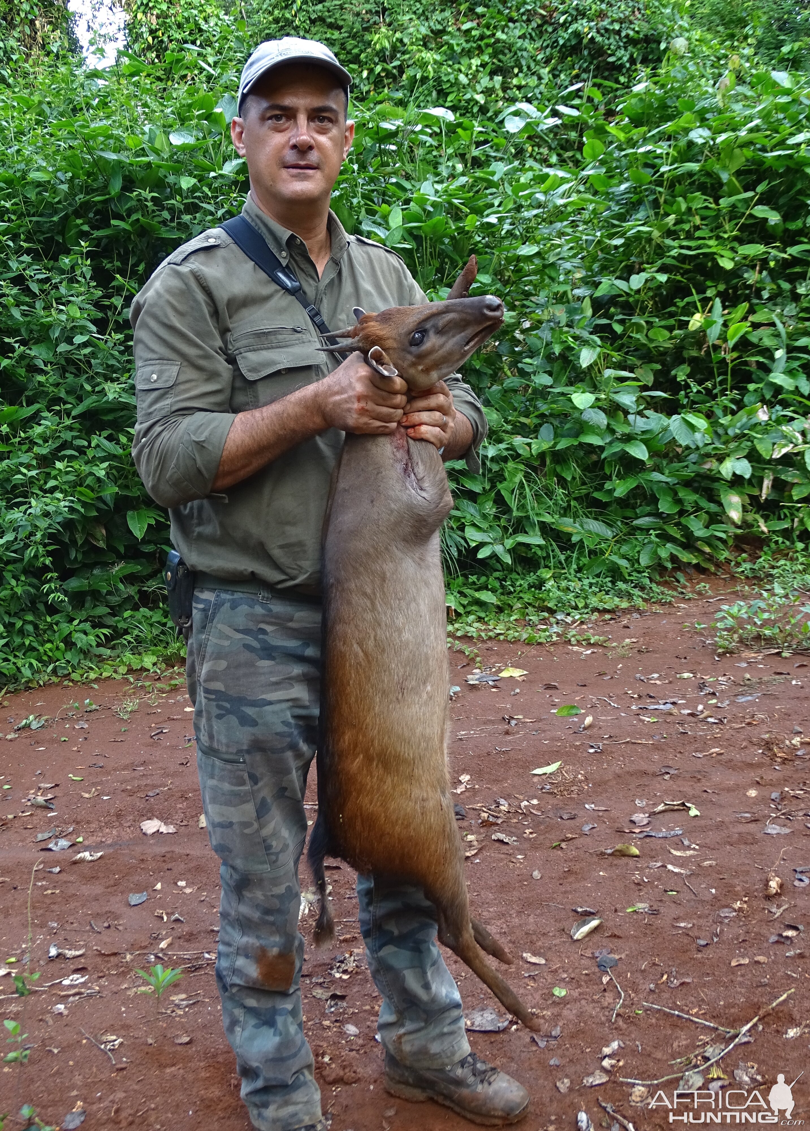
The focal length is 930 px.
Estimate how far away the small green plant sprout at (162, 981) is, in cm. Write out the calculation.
Edge pixels: (136, 974), (182, 974)
Real size ≈ 14.2 cm
Size in pixels = 182 − 136 = 46 px
Distance = focal length × real size / size in pixels = 930 × 14.2 / 46 = 287.1 cm
